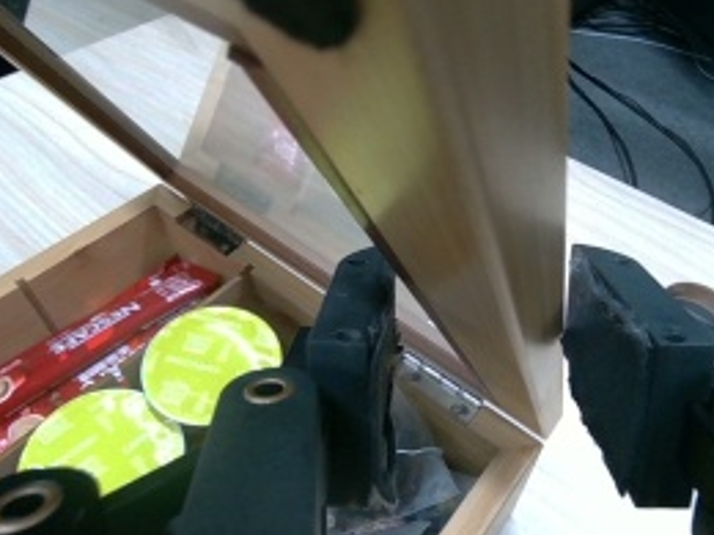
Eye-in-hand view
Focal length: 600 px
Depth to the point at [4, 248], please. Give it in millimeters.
396 mm
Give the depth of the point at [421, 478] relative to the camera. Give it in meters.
0.225 m
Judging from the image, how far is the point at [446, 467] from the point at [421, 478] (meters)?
0.011 m
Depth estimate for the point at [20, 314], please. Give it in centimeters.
28.5 cm
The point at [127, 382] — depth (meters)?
0.253 m
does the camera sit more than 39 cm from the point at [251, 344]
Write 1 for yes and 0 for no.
0
